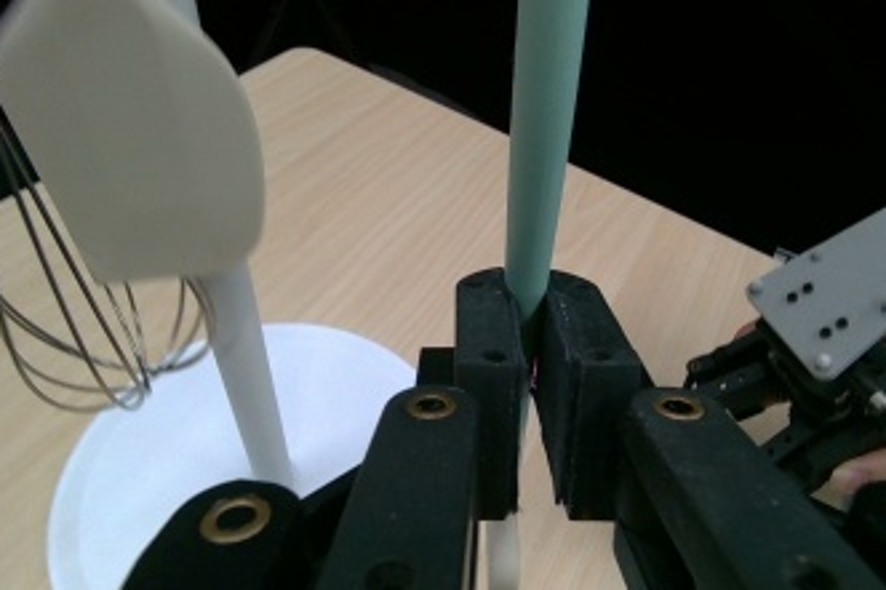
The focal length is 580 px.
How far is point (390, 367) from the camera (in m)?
0.37
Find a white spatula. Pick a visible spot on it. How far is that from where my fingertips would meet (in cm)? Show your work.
Where the fingertips would meet: at (537, 331), depth ~ 11.2 cm
White spatula: at (121, 97), depth ~ 10.5 cm
Ahead = object depth - fingertip depth = 10.5 - 11.2 = -0.7 cm
Right of the fingertips ~ -7.6 cm
Down from the fingertips ~ -4.3 cm
Distance = sqrt(ahead**2 + right**2 + down**2) = sqrt((-0.7)**2 + (-7.6)**2 + (-4.3)**2) = 8.8 cm
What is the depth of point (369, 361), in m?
0.36
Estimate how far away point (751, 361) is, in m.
0.31
